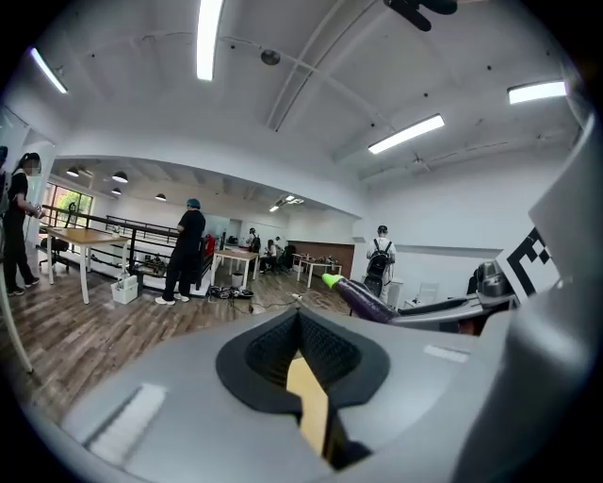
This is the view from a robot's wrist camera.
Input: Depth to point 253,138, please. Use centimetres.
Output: 246.6
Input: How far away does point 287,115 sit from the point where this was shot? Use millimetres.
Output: 2188
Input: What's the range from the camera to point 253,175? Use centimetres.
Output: 250.3
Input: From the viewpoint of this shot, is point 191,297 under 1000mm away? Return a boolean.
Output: False
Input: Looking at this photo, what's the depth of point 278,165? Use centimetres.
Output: 271.7
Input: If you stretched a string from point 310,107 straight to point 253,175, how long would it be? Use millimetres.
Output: 1679
